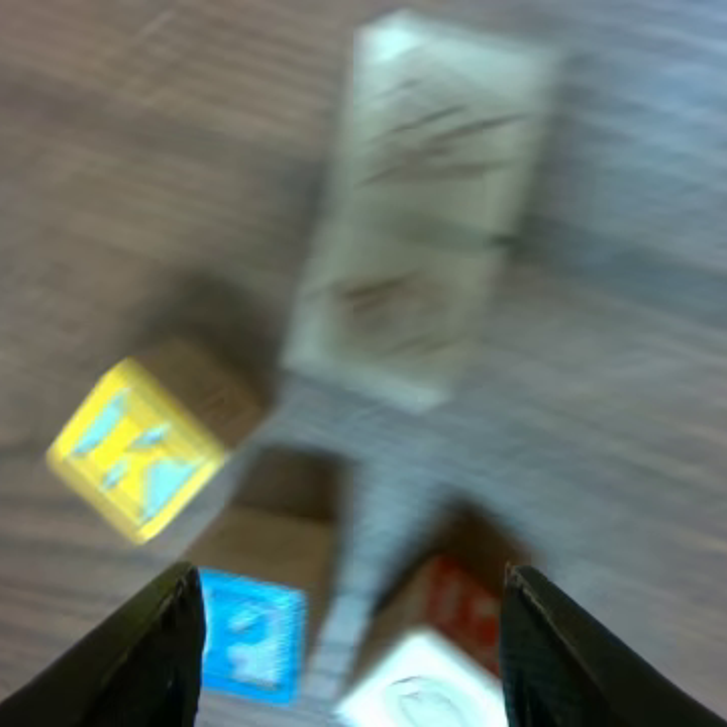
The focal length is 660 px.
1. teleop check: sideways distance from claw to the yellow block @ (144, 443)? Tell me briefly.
4.2 cm left, approximately.
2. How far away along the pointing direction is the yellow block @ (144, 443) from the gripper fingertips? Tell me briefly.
4.3 cm in the pointing direction.
